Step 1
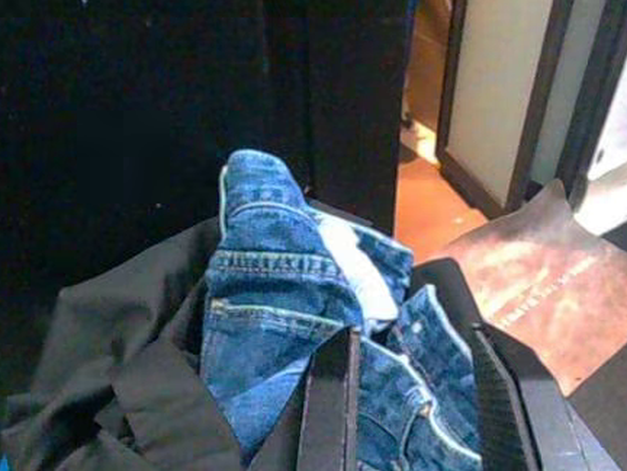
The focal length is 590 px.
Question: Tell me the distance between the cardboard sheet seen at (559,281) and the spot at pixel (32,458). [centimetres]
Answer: 94.0

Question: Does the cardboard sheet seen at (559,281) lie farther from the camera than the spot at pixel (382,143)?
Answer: Yes.

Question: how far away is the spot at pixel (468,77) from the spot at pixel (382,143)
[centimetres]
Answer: 74.6

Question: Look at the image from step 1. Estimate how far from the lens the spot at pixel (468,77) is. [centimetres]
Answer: 115.6

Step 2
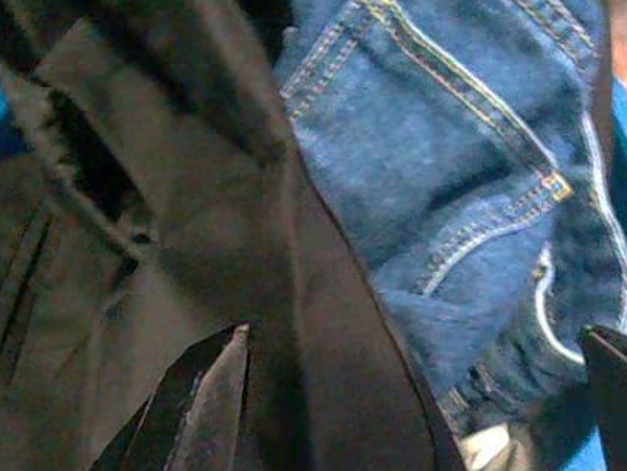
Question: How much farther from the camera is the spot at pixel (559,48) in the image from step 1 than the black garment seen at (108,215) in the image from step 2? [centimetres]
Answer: 75.2

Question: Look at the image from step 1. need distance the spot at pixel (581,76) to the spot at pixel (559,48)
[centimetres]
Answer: 10.9

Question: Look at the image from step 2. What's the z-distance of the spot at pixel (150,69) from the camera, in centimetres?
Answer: 18.2

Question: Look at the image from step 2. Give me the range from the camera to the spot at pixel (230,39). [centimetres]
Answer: 15.9

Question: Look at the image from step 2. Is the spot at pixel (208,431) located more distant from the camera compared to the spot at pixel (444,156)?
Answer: No.

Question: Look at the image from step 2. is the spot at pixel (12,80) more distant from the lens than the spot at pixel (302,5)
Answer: No.

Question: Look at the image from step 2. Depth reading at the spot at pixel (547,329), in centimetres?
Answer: 21.2

